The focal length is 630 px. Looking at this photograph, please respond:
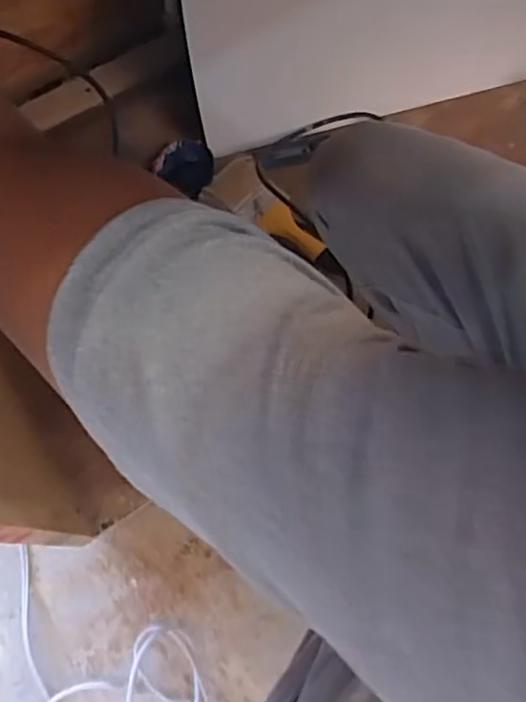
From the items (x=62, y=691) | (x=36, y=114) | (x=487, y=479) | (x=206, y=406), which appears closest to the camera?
(x=487, y=479)

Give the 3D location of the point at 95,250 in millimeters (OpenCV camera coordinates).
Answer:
(-48, -29, 177)

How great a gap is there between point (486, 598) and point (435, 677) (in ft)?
0.068

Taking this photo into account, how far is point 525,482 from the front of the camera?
130 mm

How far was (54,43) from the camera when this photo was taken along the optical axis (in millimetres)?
803

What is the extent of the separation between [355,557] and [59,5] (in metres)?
0.842

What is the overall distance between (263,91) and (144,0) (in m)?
0.220

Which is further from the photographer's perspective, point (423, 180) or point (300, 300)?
point (423, 180)

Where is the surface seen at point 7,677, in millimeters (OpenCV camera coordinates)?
(-279, 351, 706)

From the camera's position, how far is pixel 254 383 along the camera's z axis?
0.156m

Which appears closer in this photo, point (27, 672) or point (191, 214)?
point (191, 214)

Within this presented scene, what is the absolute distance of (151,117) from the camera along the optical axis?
0.808 metres

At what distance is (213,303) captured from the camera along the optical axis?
0.167 m

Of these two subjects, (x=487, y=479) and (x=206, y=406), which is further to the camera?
(x=206, y=406)

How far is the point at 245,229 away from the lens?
197mm

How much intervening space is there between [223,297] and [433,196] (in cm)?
34.9

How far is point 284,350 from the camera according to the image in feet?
0.524

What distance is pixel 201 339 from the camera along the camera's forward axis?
6.40 inches

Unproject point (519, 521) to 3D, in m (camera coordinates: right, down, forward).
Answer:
(0.048, 0.031, 0.126)

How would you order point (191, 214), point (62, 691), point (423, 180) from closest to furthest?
point (191, 214), point (423, 180), point (62, 691)

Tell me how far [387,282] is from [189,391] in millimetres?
379

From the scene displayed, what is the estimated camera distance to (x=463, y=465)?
0.133 m

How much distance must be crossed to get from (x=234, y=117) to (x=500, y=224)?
455mm
